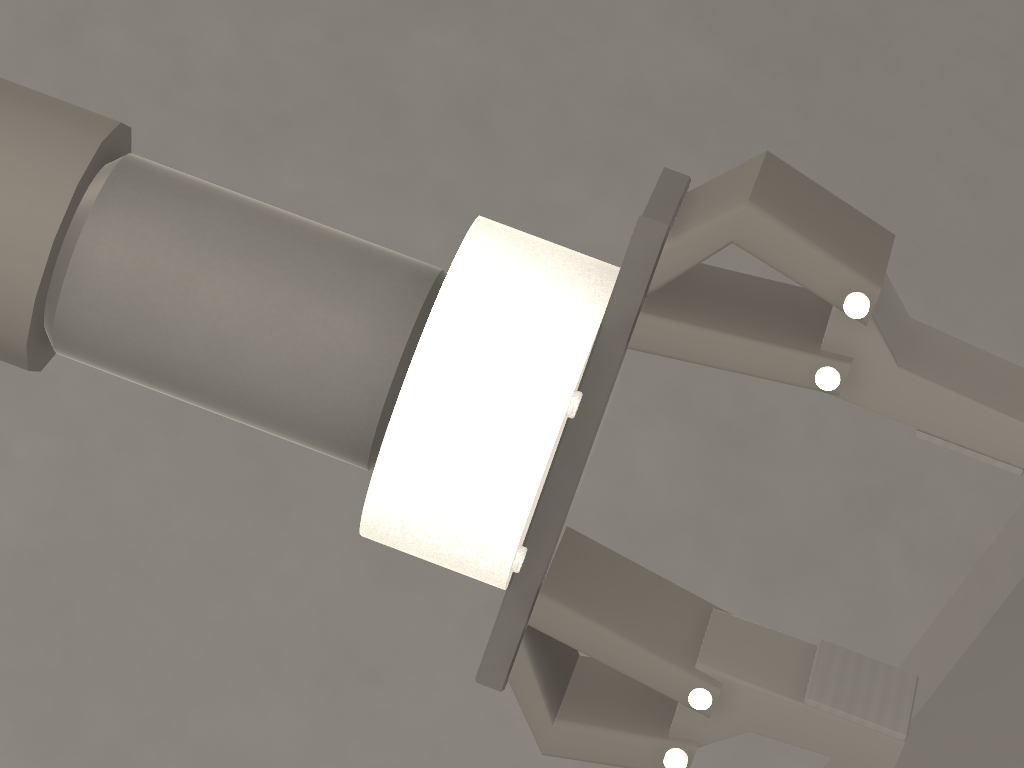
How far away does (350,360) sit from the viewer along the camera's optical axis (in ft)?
1.867

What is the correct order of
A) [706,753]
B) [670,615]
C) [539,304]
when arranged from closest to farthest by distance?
[539,304]
[670,615]
[706,753]

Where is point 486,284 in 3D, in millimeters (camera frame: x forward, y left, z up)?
(563, 5, 18)

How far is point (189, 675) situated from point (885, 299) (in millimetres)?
1262

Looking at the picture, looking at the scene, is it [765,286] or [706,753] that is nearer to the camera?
[765,286]

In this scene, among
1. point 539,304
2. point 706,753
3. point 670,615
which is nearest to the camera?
point 539,304

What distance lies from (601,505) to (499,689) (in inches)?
52.19

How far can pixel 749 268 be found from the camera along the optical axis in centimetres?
205.8

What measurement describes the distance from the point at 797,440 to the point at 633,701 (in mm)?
1392

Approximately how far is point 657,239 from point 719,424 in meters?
1.432

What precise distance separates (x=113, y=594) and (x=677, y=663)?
48.98 inches

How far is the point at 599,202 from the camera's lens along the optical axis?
2056 mm

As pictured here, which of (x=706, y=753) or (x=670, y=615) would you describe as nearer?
(x=670, y=615)

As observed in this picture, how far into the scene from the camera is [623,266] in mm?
557

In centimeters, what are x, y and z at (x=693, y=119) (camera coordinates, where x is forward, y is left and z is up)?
(211.7, -12.2, 17.8)

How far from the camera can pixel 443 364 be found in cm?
55.7

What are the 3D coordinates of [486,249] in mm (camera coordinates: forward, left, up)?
(569, 5, 24)

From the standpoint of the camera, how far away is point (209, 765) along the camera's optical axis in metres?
1.759

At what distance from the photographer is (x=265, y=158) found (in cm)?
200.5

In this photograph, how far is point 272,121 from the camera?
6.638 ft

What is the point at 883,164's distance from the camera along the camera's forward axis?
2139 millimetres

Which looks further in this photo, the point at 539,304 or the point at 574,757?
the point at 574,757

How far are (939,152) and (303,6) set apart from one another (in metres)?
0.447
